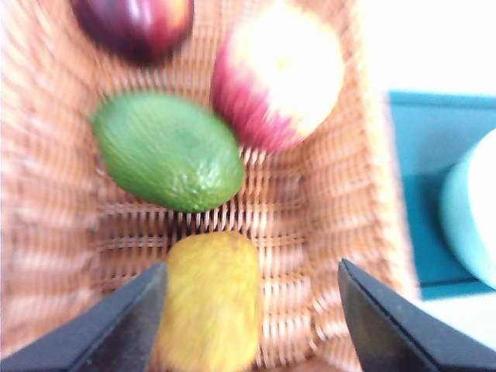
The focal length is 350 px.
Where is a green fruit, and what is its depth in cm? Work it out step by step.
Position in the image: (167, 151)
Opposite edges: (92, 123), (243, 178)
Span in the image = √((243 - 92)² + (178 - 123)²) = 161 px
Physical span ≈ 8.5 cm
Depth = focal length × physical span / span in the image = 350 × 8.5 / 161 = 18.5 cm
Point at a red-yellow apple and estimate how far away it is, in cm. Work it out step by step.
Position in the image: (280, 74)
Opposite edges: (231, 30), (322, 121)
Span in the image = √((322 - 231)² + (121 - 30)²) = 129 px
Physical span ≈ 6.8 cm
Depth = focal length × physical span / span in the image = 350 × 6.8 / 129 = 18.4 cm
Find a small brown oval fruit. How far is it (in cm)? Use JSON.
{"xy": [209, 298], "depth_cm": 16.3}
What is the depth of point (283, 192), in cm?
23.1
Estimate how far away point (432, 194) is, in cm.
26.8
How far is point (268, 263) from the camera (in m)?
0.216
